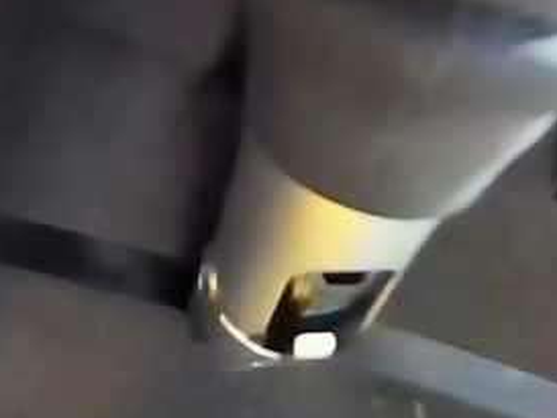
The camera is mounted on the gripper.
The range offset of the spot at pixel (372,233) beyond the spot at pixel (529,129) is 2.3 cm.
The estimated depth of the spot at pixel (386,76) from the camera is 6.3 cm.
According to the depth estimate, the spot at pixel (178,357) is 14.2 cm from the camera.
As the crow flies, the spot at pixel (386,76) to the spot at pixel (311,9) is 1.1 cm.
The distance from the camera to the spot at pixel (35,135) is 12.7 cm.
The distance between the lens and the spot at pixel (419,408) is 15.4 cm.
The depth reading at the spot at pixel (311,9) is 6.2 cm.
